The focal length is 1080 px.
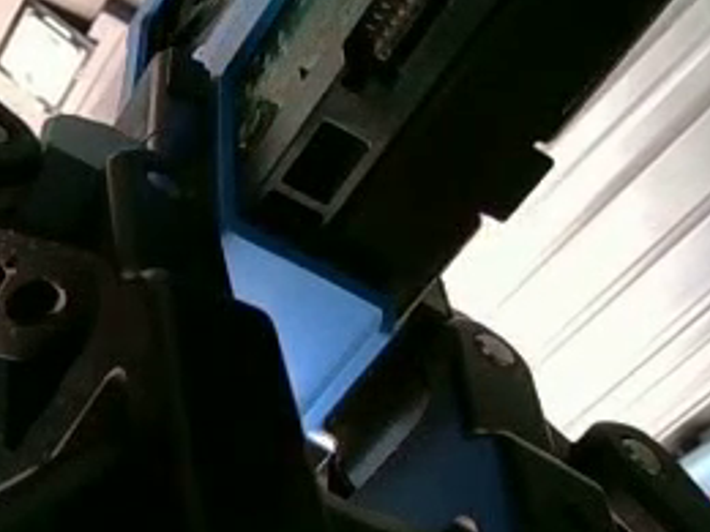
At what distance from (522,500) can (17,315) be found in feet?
0.181

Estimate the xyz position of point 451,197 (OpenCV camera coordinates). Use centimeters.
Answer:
(1.1, -0.8, 12.8)

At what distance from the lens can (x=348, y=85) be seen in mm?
125

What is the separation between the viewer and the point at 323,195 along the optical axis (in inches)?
5.04

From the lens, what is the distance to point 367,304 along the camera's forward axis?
13.1 cm

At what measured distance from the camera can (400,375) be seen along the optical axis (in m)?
0.136

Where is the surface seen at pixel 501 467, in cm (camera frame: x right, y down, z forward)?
(1.4, 1.9, 10.7)

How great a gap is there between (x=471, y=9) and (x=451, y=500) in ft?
0.170

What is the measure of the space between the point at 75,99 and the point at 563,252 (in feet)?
0.773

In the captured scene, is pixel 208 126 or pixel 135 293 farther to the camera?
pixel 208 126

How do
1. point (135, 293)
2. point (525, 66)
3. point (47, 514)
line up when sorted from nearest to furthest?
point (47, 514), point (135, 293), point (525, 66)

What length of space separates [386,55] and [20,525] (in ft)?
0.230

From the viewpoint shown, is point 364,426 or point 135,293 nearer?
point 135,293

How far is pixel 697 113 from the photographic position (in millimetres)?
488

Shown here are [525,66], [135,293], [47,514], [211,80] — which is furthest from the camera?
[211,80]

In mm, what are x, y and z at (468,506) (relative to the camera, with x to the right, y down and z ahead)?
(11, 23, 109)

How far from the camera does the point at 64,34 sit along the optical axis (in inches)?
17.09

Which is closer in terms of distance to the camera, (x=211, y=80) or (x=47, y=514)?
(x=47, y=514)

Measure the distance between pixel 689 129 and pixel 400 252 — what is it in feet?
1.276

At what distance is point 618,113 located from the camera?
1.592ft

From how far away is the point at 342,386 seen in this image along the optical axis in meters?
0.137

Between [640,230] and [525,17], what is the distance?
415 millimetres

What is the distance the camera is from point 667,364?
1.836 feet
